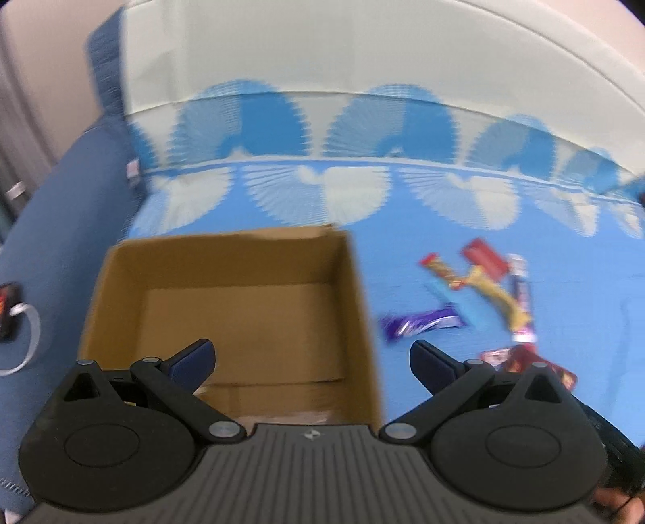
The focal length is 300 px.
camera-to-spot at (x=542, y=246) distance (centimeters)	45.0
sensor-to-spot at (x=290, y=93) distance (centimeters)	44.7
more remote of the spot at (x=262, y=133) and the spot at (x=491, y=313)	spot at (x=262, y=133)
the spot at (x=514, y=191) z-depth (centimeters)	52.7
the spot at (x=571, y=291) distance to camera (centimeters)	39.5
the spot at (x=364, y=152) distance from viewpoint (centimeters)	53.2
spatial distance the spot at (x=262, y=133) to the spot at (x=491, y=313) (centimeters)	48.5
